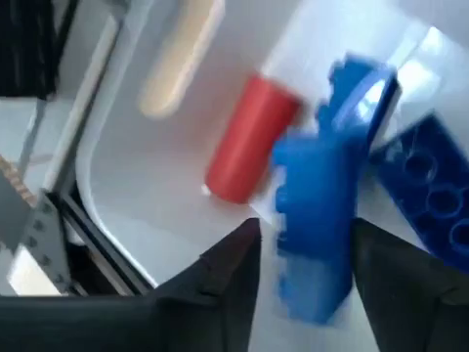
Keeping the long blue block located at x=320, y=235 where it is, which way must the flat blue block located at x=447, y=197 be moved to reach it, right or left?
Left

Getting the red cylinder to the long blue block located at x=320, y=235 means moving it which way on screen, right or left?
Right

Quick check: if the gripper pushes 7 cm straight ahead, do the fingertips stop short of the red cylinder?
No

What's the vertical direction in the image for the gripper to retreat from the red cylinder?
Down

